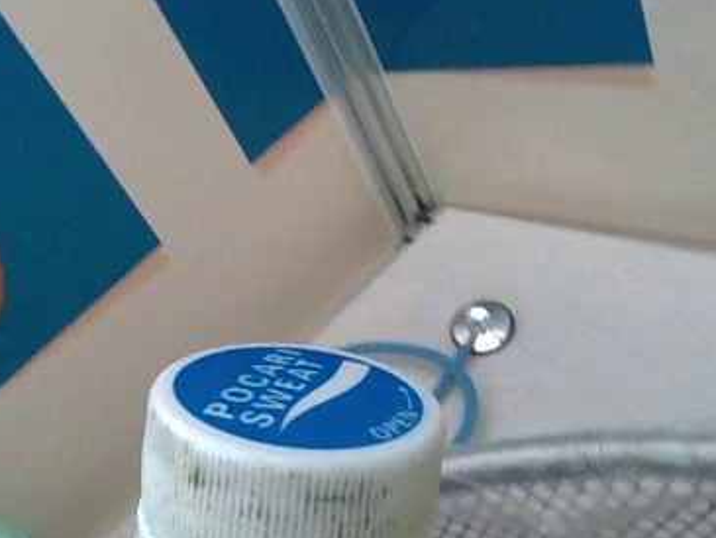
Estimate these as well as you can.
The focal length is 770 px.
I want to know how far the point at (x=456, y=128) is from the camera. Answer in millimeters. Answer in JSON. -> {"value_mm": 698}
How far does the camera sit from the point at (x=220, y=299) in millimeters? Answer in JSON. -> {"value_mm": 685}
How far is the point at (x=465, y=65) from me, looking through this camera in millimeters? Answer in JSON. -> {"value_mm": 639}
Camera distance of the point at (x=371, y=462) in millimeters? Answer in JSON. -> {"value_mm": 68}
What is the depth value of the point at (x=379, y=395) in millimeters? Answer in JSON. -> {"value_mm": 81}
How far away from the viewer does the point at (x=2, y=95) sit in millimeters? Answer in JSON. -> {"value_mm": 530}
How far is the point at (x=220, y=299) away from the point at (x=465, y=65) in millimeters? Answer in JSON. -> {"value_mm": 282}
